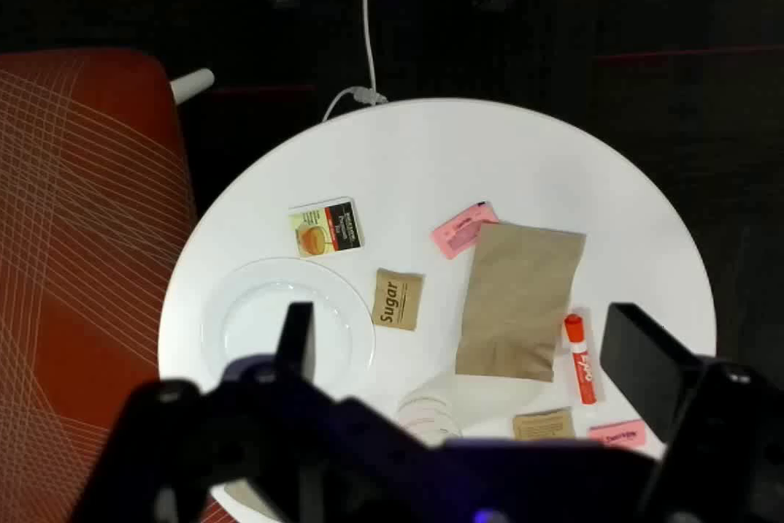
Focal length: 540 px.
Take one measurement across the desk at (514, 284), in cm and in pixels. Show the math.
Actual size ≈ 54.5 cm
Edge pixels: (208, 209), (716, 334)
Apparent size = sqrt((716 - 208)^2 + (334 - 209)^2) = 523 px
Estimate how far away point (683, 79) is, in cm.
118.1
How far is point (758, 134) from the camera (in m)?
1.218
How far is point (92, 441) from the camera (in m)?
0.972
